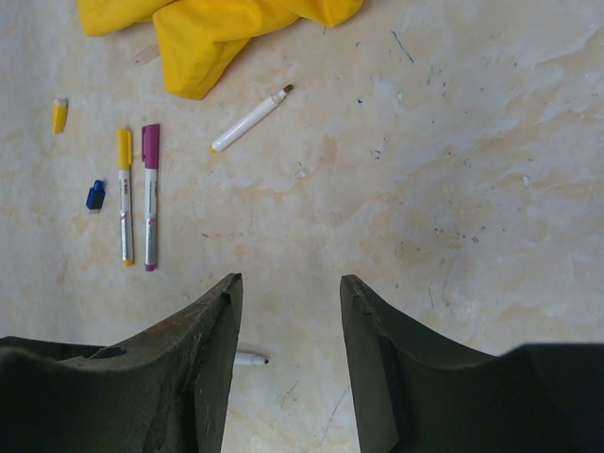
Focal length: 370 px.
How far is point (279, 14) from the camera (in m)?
0.231
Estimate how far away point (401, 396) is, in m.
0.064
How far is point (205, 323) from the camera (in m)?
0.094
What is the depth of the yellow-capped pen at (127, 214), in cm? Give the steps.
Real span ≈ 13.8 cm
Edges: (124, 129), (129, 265)
Apparent span = √((129 − 124)² + (265 − 129)²) = 136 px
Distance from the camera = focal length × real span / apparent span = 370 × 13.8 / 136 = 37.5 cm
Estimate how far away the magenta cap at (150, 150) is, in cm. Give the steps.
Real span ≈ 3.9 cm
Edges: (150, 125), (150, 168)
Apparent span = 168 − 125 = 43 px
Distance from the camera = focal length × real span / apparent span = 370 × 3.9 / 43 = 33.6 cm
